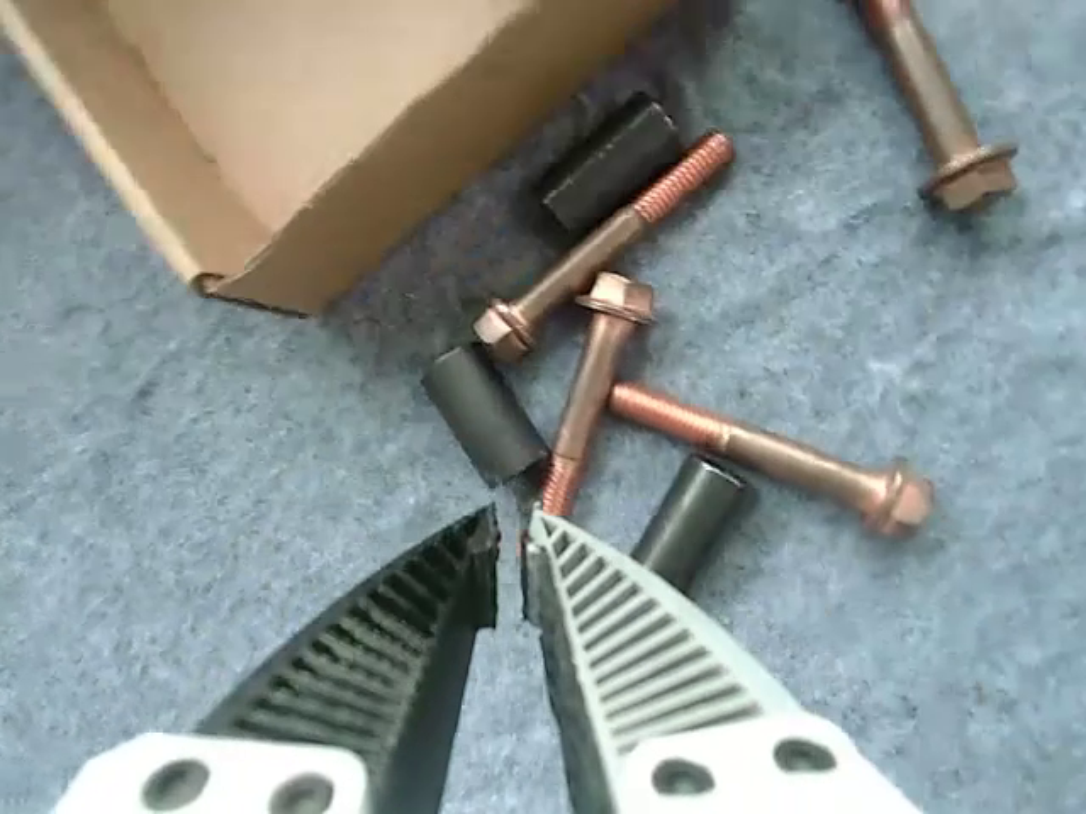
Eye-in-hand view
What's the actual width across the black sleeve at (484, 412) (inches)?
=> ~0.7 in
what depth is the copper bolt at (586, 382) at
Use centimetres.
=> ~18.5 cm
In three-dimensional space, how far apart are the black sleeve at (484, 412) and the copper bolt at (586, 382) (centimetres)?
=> ~2.6 cm
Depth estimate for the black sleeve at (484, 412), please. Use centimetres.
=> ~18.5 cm
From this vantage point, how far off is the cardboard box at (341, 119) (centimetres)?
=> ~20.8 cm
